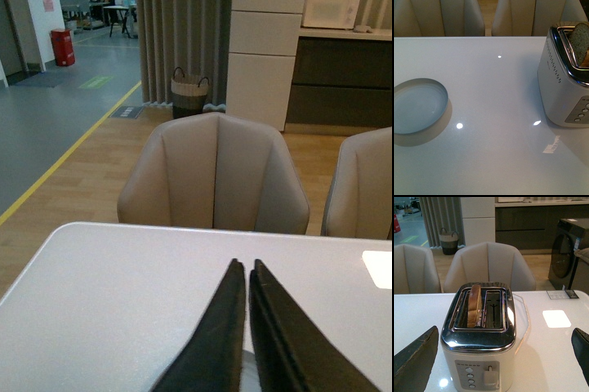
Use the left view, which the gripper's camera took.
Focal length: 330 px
**distance from camera to the spot at 97,347? Use centimetres. Leave out the unit.**
48.8

**distance from camera to the chairs at 215,173? Use centimetres. Leave out the unit.**
86.5

**distance from camera to the spot at 265,284? Use centimetres. Leave out the unit.**
8.3

**distance from camera to the spot at 279,307? Use centimetres. Leave out the unit.**
7.4

**distance from camera to the spot at 93,329? Use centimetres. Leave out the unit.**
51.7

**distance from camera to the spot at 67,259? Use centimetres. Leave out the unit.**
65.9

**hey which is further back, the spot at 377,223 or the spot at 69,242**
spot at 377,223

